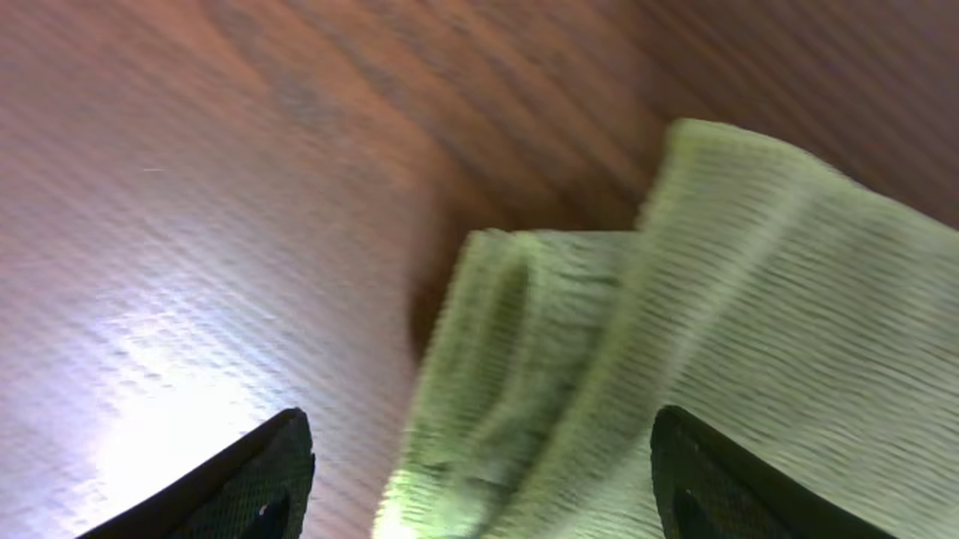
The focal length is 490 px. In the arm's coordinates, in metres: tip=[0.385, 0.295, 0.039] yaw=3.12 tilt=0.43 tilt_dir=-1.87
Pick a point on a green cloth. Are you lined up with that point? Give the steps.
Green cloth: pixel (760, 313)
Spot straight below the gripper: (460, 402)
Gap right in the image ≈ 0.079 m
Gap up in the image ≈ 0.023 m
Image right, in the arm's axes = (cos(yaw), sin(yaw)) = (cos(3.12), sin(3.12)) = (-1.000, 0.022)
Image up, in the arm's axes = (-sin(yaw), cos(yaw)) = (-0.022, -1.000)
Move = gap right × image right + gap up × image up = 0.079 × (-1.000, 0.022) + 0.023 × (-0.022, -1.000) = (-0.080, -0.021) m
Goal = tip + move = (0.385, 0.295) + (-0.080, -0.021) = (0.305, 0.274) m
Distance to move = √((-0.080)² + (-0.021)²) = 0.083 m
Lined up (within 0.02 m)? 0.083 ≥ 0.02, so no
